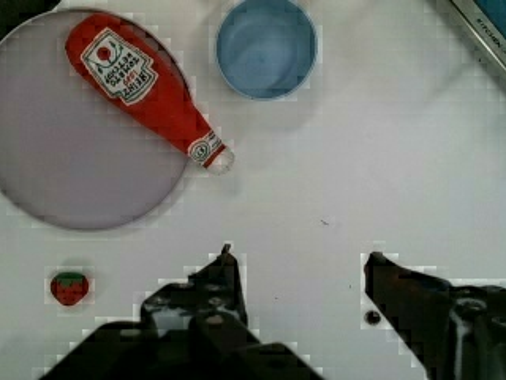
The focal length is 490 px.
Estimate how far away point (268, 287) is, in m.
0.543
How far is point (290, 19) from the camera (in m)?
0.518
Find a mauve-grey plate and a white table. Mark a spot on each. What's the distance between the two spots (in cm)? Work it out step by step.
Mauve-grey plate: at (49, 159), depth ≈ 53.5 cm
White table: at (342, 173), depth ≈ 55.0 cm
Difference in the image plane ≈ 32.5 cm
Depth difference = 55.0 - 53.5 = 1.5 cm
Distance = sqrt(difference in the image plane^2 + depth difference^2) = sqrt(32.5^2 + 1.5^2) = 32.5 cm
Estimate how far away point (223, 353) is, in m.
0.092
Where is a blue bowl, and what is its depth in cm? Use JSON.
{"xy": [268, 48], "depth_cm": 53.4}
